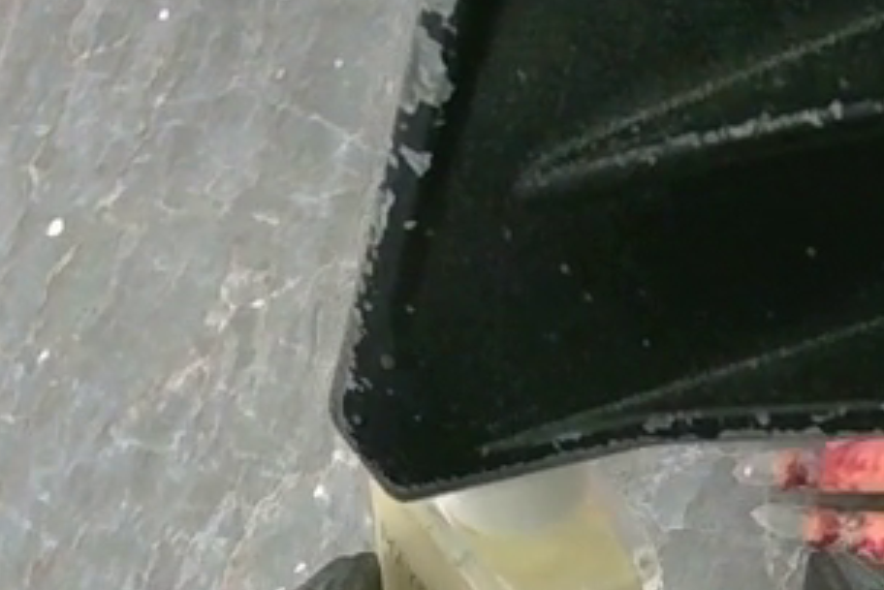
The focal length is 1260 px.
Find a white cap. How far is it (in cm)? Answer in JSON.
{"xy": [527, 510], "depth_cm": 12.6}
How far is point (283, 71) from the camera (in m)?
0.481
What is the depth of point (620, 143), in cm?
8.6
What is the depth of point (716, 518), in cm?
37.1
